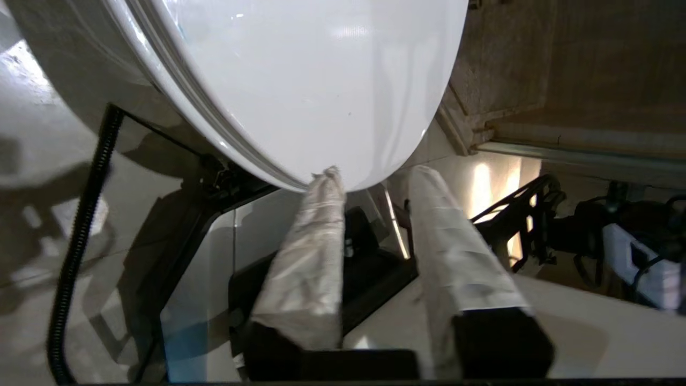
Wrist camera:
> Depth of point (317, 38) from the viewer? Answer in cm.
27.0 centimeters
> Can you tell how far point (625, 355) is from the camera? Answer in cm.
25.3 centimeters
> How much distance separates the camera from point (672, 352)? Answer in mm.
249 millimeters
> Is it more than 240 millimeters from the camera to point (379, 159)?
yes
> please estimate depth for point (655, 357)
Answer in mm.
248 millimeters
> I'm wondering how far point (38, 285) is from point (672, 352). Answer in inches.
31.1 inches
